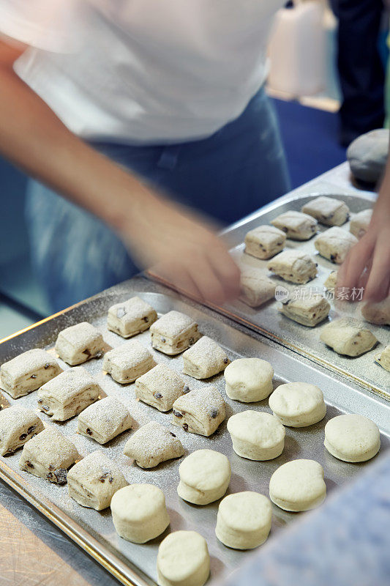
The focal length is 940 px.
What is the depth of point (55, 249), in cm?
136.6
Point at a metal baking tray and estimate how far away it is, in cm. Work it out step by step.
Position in the image: (339, 308)
Endpoints: (277, 201), (378, 394)
Apparent size = sqrt((378 - 277)^2 + (394 - 201)^2) = 218 px
Physical size ≈ 26.2 cm
Depth = focal length * physical size / apparent size = 940 * 26.2 / 218 = 113.0 cm
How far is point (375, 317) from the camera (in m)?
1.11
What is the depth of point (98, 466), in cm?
92.0
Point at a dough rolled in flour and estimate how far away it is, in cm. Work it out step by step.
Position in the image: (203, 477)
Endpoints: (186, 499), (222, 453)
Apparent size = sqrt((222 - 186)^2 + (499 - 453)^2) = 58 px
Physical size ≈ 5.6 cm
Depth = focal length * physical size / apparent size = 940 * 5.6 / 58 = 90.8 cm
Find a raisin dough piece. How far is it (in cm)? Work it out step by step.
Position in the image: (68, 394)
Endpoints: (39, 409), (94, 380)
Apparent size = sqrt((94 - 39)^2 + (409 - 380)^2) = 62 px
Physical size ≈ 6.7 cm
Depth = focal length * physical size / apparent size = 940 * 6.7 / 62 = 101.6 cm
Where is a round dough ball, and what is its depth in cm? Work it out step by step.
Position in the image: (139, 513)
Endpoints: (133, 484), (145, 542)
Apparent size = sqrt((145 - 133)^2 + (542 - 484)^2) = 59 px
Physical size ≈ 5.5 cm
Depth = focal length * physical size / apparent size = 940 * 5.5 / 59 = 87.6 cm
